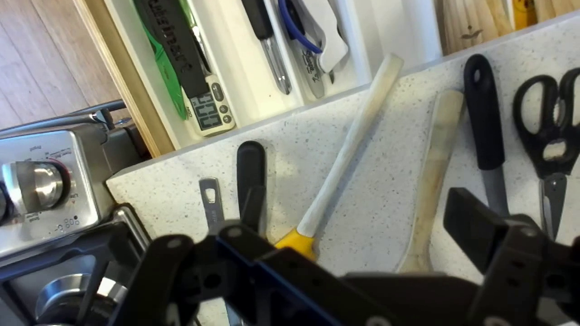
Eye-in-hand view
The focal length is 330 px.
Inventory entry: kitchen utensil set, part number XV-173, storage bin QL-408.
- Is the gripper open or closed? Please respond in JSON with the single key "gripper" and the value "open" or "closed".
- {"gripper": "open"}
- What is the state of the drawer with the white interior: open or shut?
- Open
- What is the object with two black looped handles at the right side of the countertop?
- A pair of scissors
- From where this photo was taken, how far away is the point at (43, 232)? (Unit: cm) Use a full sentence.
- The distance between the camera and the point at (43, 232) comes out to 35.4 centimetres.
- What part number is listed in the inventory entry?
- XV-173
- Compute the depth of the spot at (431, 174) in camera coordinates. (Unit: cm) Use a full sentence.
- Seen from the camera, the spot at (431, 174) lies at a depth of 35.8 centimetres.
